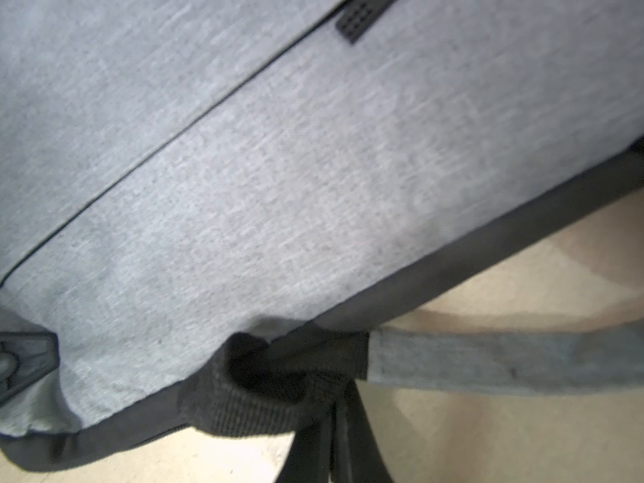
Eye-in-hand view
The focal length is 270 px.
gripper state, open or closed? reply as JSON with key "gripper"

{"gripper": "closed"}

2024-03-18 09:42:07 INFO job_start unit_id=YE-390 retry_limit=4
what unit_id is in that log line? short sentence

The unit_id is YE-390.

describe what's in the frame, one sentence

A grey fabric bag with black trim and a grey strap lies on a beige surface, with the black gripper fingers at the bottom edge up against a black ribbed loop on the bag.

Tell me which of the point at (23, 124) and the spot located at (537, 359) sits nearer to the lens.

the spot located at (537, 359)

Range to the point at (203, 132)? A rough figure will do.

9 cm

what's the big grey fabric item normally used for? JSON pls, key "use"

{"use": "carrying and storing belongings"}

